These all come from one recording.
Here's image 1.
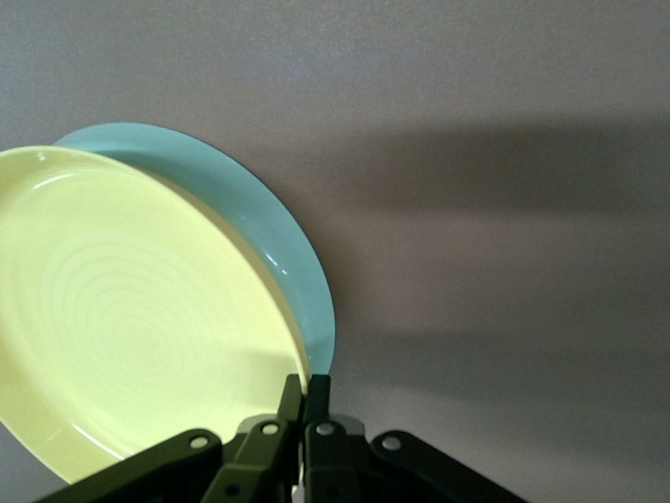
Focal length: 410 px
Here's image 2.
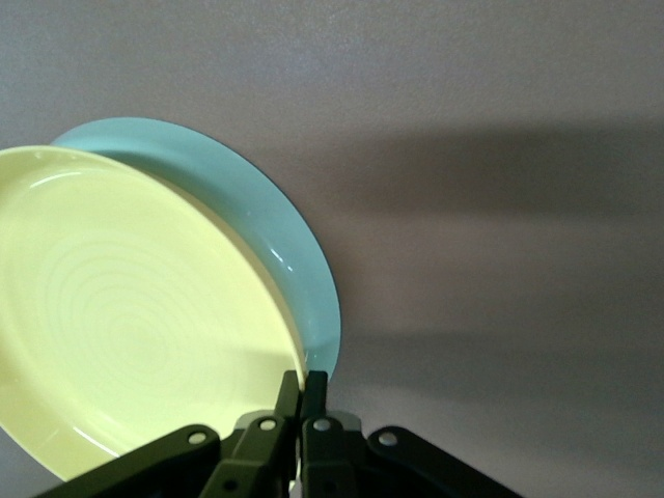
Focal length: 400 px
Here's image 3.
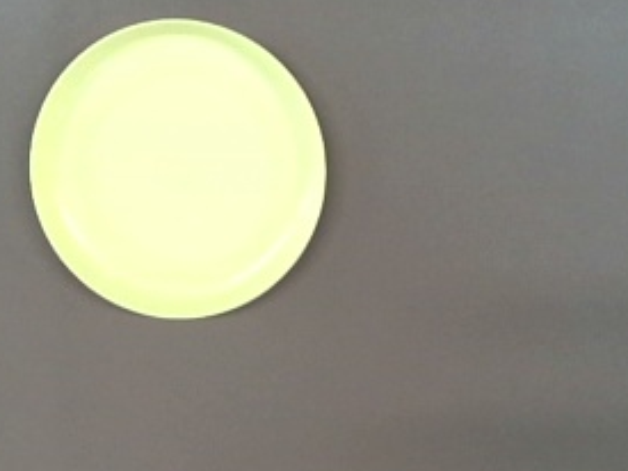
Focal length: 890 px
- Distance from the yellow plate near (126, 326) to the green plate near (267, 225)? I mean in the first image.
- 0.086m
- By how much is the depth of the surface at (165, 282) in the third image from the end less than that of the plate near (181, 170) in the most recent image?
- 0.398m
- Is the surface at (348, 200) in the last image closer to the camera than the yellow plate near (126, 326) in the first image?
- no
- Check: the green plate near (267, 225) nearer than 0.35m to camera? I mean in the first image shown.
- yes
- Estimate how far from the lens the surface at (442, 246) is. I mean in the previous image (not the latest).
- 0.158m
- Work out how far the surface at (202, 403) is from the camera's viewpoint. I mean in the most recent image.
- 0.600m
